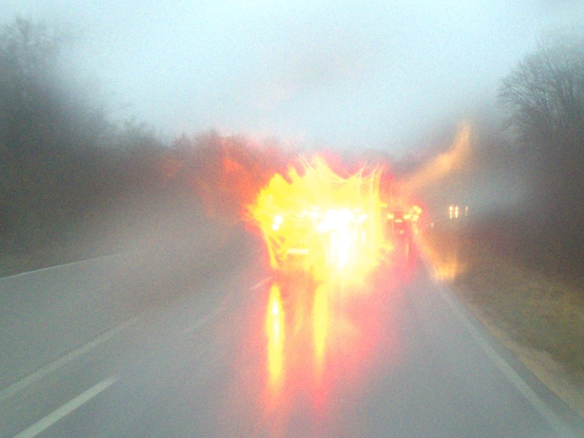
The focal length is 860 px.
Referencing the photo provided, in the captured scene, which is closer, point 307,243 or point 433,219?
point 307,243

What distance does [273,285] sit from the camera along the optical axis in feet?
68.9

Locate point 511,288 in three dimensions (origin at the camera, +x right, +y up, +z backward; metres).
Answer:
(4.51, -1.37, -17.37)

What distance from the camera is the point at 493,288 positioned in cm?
1746

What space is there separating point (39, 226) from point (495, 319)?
26.6 m

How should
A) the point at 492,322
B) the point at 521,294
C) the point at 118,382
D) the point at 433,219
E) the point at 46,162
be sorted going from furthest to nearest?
the point at 433,219
the point at 46,162
the point at 521,294
the point at 492,322
the point at 118,382

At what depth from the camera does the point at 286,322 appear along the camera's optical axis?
68.8 ft

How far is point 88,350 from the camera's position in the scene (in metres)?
9.61

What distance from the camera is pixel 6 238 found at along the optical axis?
106 ft

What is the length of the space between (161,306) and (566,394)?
7508mm

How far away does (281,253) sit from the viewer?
2103 centimetres

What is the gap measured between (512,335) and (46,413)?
6.38 m

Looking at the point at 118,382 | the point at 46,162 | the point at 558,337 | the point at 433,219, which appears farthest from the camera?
the point at 433,219

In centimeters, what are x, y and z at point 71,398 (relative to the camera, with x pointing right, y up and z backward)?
(-174, -136, -703)

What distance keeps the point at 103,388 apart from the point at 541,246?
28169mm

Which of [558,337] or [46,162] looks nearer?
[558,337]

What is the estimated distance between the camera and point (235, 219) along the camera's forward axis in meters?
57.8

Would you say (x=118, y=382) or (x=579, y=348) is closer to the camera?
(x=118, y=382)

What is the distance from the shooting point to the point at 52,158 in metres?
42.3

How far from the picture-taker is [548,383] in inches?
318

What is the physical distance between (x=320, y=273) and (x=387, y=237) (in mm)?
36394

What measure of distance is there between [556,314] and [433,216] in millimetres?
43010

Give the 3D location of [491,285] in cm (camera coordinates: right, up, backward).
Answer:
(427, -137, -1818)
